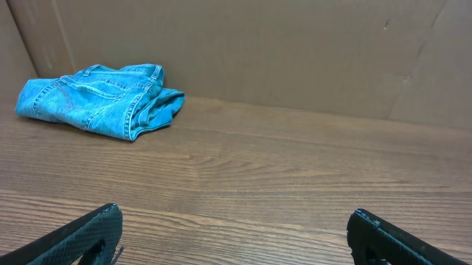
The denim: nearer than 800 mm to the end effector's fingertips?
Yes.
